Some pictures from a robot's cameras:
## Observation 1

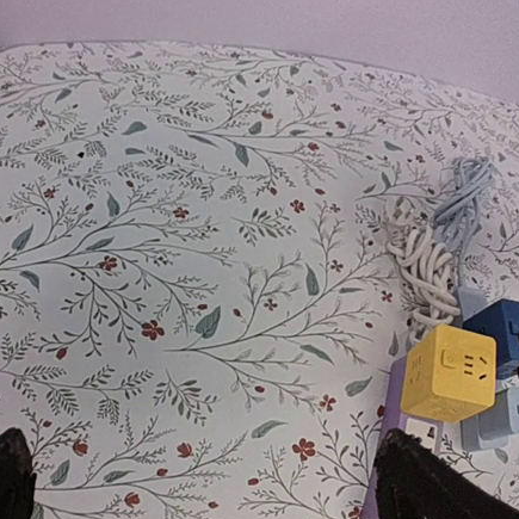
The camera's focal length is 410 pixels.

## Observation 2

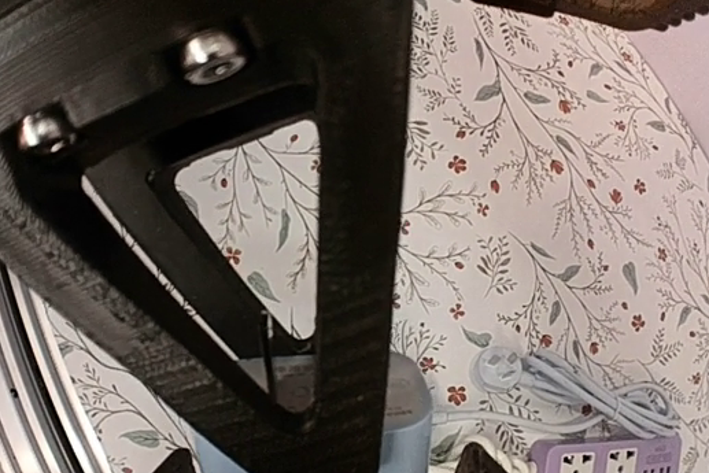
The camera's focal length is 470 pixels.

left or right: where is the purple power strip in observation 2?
right
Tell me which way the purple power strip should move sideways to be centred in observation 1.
left
